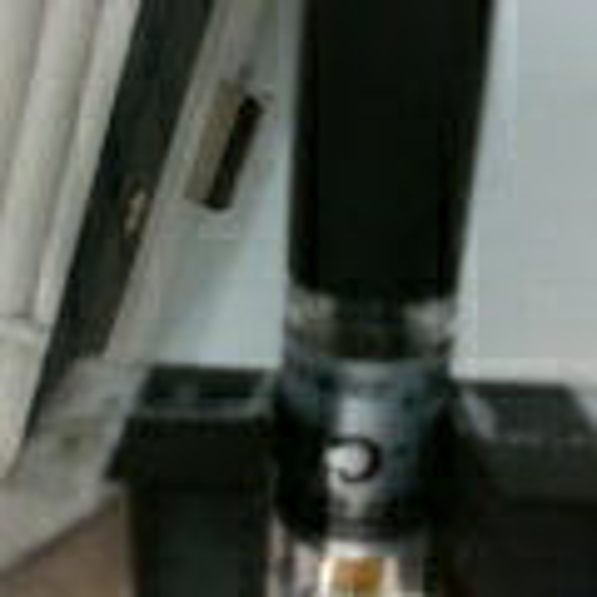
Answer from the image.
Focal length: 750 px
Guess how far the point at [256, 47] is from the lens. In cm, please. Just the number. 23.4
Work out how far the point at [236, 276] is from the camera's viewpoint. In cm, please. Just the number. 27.2
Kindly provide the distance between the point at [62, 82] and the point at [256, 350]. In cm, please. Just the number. 14.3
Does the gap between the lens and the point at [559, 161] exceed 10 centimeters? Yes
